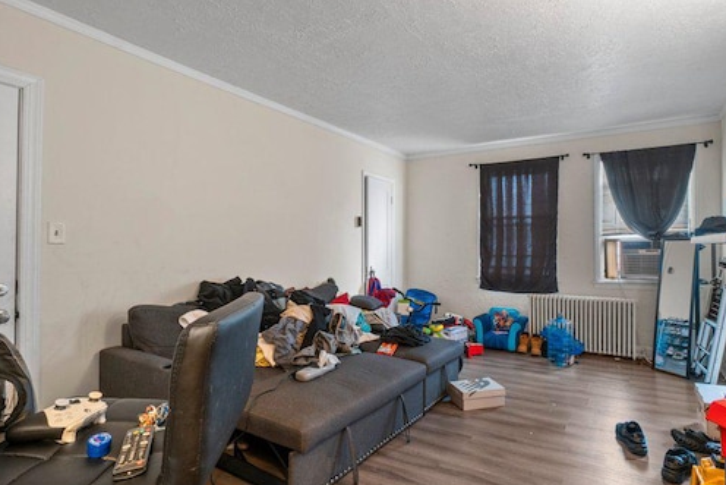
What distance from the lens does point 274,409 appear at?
6.43 feet

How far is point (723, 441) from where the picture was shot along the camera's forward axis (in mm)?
846

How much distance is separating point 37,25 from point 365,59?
1876 millimetres

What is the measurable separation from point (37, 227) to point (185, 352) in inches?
82.1

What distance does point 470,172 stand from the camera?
17.2ft

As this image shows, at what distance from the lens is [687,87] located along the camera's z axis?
3.10 m

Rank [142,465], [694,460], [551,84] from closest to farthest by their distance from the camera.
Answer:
[142,465]
[694,460]
[551,84]

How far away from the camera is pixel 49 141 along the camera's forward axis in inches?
94.7

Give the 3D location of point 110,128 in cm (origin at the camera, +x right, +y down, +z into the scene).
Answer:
(-159, -72, 267)

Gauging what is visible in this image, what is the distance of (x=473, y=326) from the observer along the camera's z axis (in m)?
4.92

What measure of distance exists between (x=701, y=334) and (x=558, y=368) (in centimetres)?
132

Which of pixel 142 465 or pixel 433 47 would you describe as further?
pixel 433 47

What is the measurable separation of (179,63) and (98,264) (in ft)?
4.99

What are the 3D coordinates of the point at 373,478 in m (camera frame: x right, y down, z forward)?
(0.07, 1.25, 2.07)

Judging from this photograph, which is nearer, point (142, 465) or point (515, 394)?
point (142, 465)

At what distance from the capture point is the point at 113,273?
2670 millimetres

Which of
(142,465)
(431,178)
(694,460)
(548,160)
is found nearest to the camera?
(142,465)

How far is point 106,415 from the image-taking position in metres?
1.33

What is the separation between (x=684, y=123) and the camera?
3.91 m

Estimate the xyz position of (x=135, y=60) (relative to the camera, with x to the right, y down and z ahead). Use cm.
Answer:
(-150, -121, 280)

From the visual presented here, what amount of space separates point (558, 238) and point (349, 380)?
135 inches

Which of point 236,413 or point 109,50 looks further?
point 109,50

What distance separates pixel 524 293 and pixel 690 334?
1.69 metres
